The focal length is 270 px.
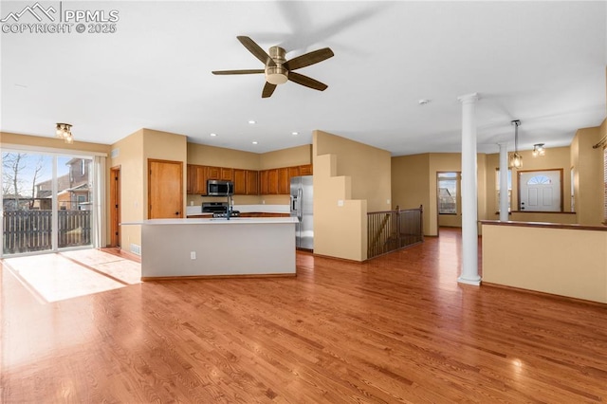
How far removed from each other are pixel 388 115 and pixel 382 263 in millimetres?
2923

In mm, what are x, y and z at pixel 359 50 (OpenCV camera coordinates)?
(585, -1567, 2793)

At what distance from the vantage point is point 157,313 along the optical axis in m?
3.11

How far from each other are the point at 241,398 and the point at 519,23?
373 centimetres

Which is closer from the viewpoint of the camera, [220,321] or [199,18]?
[199,18]

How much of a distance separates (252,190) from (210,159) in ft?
5.26

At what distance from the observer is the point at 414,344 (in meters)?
2.43

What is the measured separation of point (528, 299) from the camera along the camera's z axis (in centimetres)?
358

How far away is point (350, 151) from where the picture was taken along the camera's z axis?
7160 mm

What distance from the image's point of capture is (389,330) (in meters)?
2.70

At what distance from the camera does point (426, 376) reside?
2.00m

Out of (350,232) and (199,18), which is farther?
(350,232)

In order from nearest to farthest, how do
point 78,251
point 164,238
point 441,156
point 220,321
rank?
point 220,321
point 164,238
point 78,251
point 441,156

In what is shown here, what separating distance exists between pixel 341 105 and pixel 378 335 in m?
3.44

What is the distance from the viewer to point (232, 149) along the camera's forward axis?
315 inches

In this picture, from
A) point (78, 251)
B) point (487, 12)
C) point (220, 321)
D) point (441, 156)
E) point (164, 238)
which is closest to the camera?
point (487, 12)

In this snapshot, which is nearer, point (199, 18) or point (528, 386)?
point (528, 386)

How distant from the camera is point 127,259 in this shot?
232 inches

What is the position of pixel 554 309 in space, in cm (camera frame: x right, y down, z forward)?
(301, 129, 324)

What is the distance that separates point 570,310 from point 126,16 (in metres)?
5.53

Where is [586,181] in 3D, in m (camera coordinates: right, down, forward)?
(6.02, -0.43, 5.74)

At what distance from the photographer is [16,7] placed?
2164 millimetres

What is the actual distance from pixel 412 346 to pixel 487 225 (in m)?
2.79
